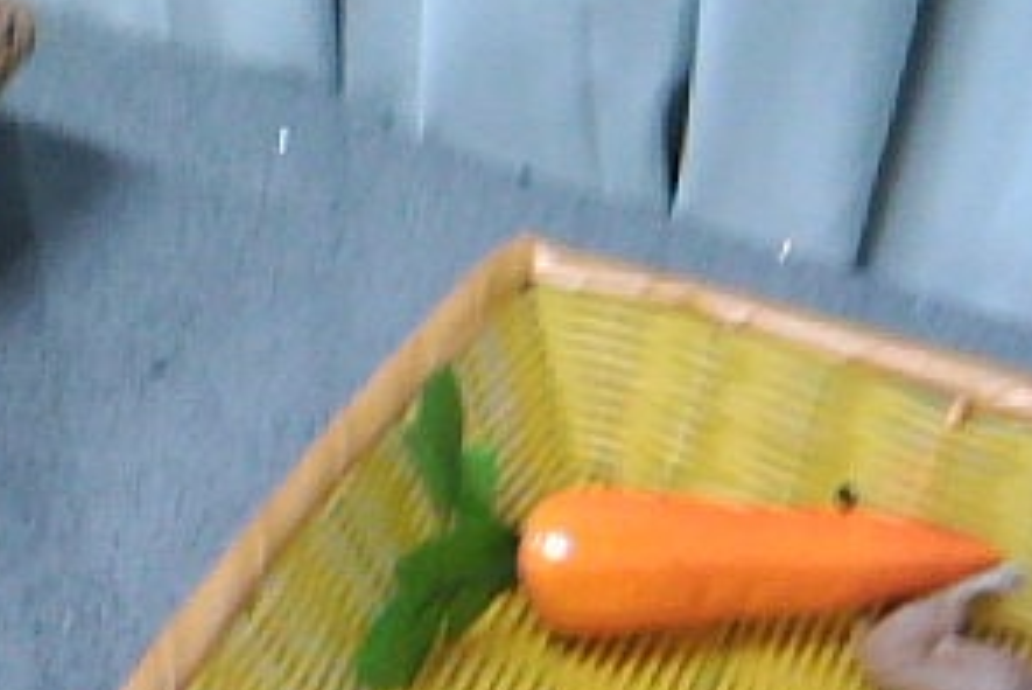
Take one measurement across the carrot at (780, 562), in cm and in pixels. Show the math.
True size ≈ 13.9 cm
Endpoints: (519, 562), (998, 562)
Apparent size = 998 − 519 = 479 px
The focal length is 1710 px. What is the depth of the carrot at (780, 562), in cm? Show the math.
Distance = focal length × true size ÷ apparent size = 1710 × 13.9 ÷ 479 = 49.6 cm
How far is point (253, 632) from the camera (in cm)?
42.0
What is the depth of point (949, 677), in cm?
46.4
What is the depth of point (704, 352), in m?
0.527
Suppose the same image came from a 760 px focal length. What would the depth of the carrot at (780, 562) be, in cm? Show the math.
Distance = focal length × true size ÷ apparent size = 760 × 13.9 ÷ 479 = 22.1 cm
